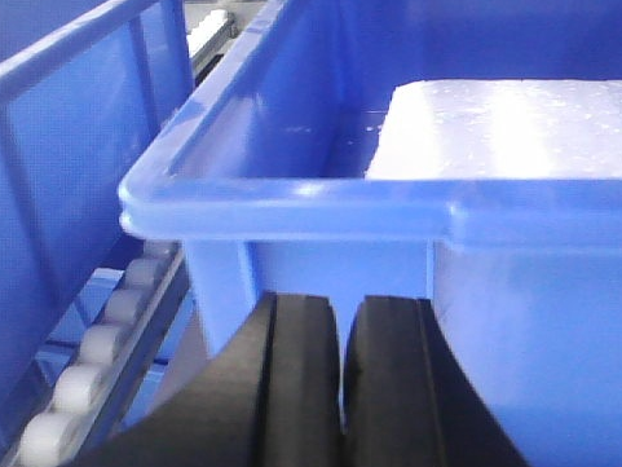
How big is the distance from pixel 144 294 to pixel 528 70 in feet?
1.40

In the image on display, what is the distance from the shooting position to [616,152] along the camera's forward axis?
400 millimetres

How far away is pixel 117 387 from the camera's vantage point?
0.38 m

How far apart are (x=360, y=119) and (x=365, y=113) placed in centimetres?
1.5

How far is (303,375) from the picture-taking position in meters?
0.09

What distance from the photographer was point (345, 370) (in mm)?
103

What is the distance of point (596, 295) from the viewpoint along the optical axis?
219 mm

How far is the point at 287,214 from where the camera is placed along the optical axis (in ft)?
0.66

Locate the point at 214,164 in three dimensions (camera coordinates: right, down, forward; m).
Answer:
(-0.041, -0.029, 0.267)

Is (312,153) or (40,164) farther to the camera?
(312,153)

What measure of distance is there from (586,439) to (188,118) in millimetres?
214

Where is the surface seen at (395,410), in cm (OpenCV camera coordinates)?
(1.1, 2.3, 8.5)

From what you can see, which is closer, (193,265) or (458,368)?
(458,368)

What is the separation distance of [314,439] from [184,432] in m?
0.02

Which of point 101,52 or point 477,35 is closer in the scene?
point 101,52

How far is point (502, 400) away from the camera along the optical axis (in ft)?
0.86

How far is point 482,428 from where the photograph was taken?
3.25 inches

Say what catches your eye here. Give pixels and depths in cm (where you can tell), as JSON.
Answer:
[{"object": "blue crate", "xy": [573, 346], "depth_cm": 23.8}, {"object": "white foam block", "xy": [547, 131]}]
